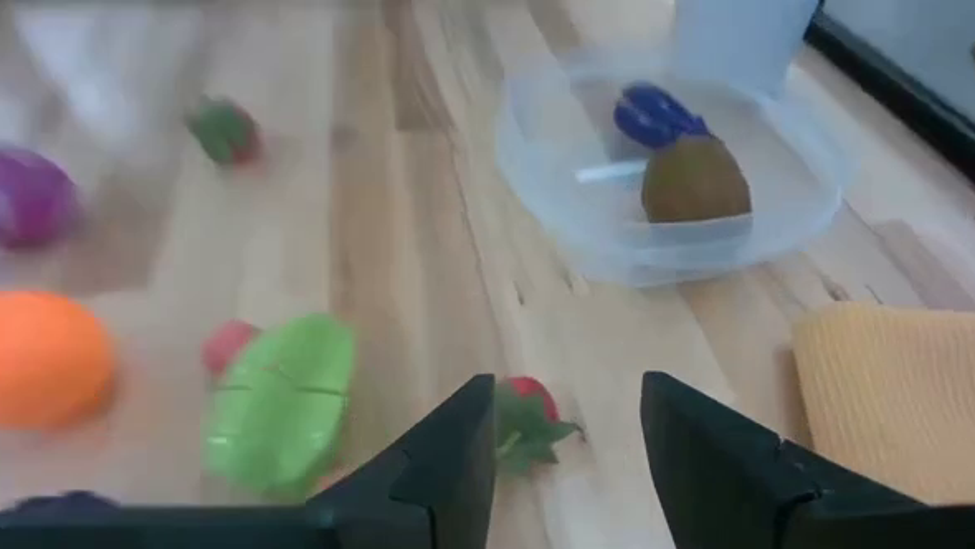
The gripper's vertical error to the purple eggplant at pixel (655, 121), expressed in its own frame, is 1.7 inches up.
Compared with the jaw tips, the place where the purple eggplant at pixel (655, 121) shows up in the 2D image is higher.
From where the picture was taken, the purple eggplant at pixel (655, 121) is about 12.6 inches away.
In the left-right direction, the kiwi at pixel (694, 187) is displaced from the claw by 2.8 inches to the right.
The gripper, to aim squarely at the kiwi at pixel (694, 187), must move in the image up.
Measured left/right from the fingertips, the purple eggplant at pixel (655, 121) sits 2.7 inches to the right.
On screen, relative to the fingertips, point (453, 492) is lower.
